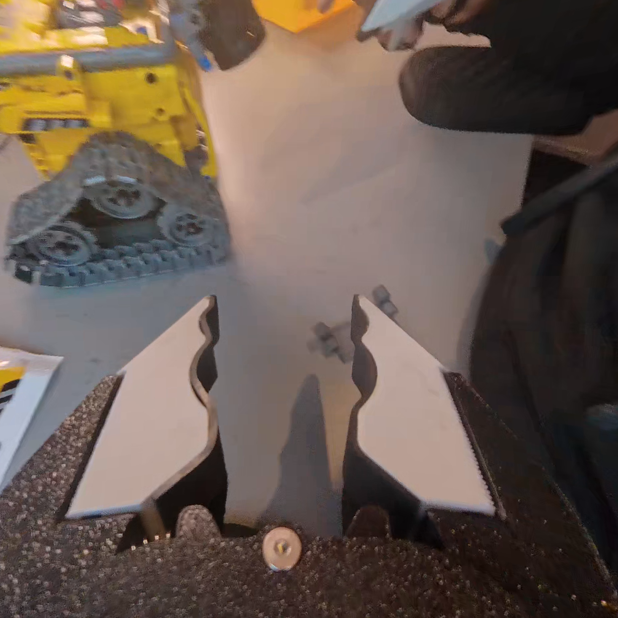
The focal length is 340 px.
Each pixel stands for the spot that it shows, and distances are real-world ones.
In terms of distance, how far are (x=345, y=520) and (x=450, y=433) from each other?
4.57 inches

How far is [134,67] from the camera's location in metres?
0.16

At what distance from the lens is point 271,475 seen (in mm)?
171

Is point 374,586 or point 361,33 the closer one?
point 374,586

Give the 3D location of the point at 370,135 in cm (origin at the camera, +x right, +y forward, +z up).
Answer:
(5.6, 33.3, 15.9)

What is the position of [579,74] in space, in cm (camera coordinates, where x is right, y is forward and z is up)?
(24.1, 33.4, 20.7)

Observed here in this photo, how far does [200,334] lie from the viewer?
10.6 cm

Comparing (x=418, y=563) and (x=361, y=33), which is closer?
(x=418, y=563)

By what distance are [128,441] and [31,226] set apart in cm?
17.5

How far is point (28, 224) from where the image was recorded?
18.3 centimetres

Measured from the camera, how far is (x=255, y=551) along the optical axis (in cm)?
4.9

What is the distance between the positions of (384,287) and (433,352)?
5.4 centimetres

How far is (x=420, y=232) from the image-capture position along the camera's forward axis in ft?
0.89

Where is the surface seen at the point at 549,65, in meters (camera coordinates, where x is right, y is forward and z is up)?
(0.214, 0.334, 0.215)

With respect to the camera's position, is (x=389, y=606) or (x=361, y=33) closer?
(x=389, y=606)

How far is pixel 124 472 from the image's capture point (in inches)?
2.47

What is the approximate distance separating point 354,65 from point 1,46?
0.34m

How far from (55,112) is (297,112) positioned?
0.787 ft

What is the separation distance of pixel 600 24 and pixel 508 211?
0.17m

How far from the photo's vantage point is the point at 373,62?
1.330 feet

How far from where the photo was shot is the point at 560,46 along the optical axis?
12.44 inches
